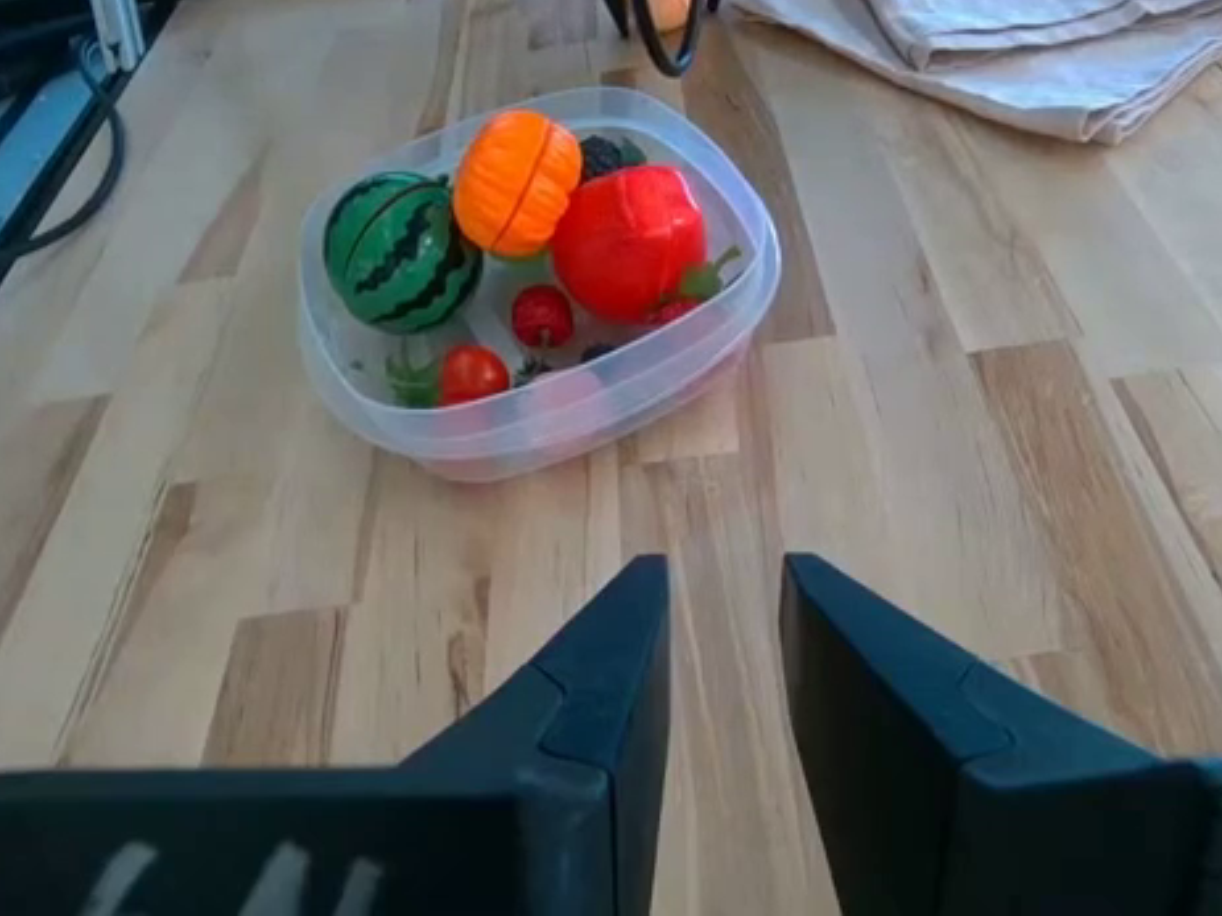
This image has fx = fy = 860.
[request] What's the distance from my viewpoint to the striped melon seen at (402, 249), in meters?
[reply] 0.300
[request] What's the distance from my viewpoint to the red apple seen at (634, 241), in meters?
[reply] 0.292
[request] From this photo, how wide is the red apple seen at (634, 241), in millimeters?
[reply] 56
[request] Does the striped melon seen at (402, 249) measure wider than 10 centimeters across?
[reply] No.
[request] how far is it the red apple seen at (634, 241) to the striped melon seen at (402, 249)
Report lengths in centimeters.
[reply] 8.2
